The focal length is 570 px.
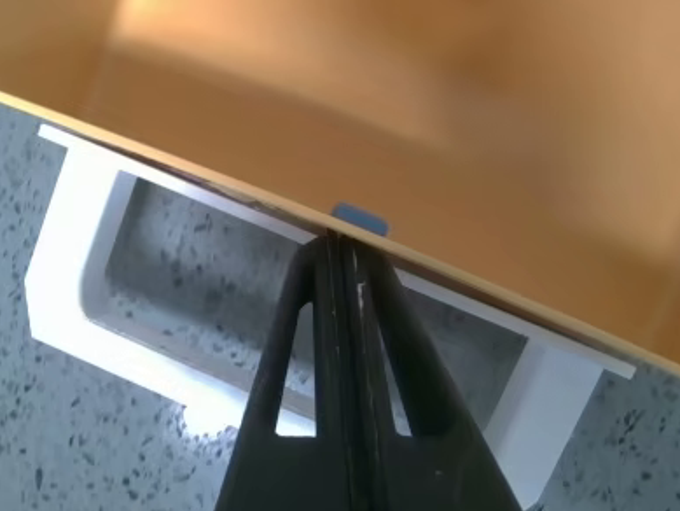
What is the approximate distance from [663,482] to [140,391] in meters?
0.173

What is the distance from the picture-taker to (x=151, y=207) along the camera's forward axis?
7.26 inches

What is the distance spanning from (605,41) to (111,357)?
15.8 centimetres

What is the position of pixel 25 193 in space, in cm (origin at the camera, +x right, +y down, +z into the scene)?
(-10.7, -2.1, 18.5)

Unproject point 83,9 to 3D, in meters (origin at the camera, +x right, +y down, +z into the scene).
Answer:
(-0.069, -0.066, 0.149)

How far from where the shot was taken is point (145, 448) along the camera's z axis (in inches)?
7.39

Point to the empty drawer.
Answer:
(439,119)

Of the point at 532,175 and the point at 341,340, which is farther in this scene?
the point at 532,175

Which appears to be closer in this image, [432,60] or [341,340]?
[341,340]

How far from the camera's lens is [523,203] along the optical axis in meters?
0.159

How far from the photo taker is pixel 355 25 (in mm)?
160

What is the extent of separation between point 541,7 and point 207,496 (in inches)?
7.10

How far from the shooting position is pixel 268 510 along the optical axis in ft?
0.219

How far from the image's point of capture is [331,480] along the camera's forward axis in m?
0.071

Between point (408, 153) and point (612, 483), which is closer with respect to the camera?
point (408, 153)

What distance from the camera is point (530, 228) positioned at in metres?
0.159

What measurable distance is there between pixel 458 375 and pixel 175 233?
103mm

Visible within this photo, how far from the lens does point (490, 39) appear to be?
15.8 centimetres
